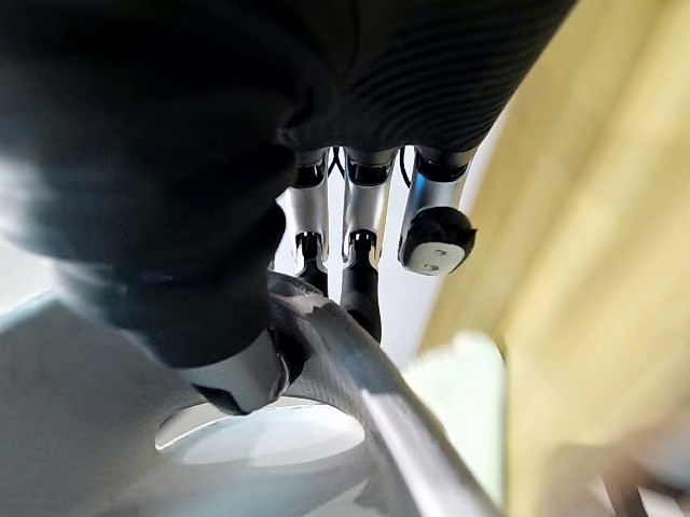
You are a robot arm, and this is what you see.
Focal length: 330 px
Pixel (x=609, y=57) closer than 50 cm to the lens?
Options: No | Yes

Yes

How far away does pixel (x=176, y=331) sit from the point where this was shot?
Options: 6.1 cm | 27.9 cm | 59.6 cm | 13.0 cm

6.1 cm

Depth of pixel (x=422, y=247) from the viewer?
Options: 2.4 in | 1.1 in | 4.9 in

4.9 in

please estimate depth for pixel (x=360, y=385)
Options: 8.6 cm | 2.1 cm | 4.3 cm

8.6 cm

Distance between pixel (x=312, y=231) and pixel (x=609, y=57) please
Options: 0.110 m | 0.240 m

0.240 m

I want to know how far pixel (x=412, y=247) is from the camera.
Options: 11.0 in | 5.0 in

5.0 in

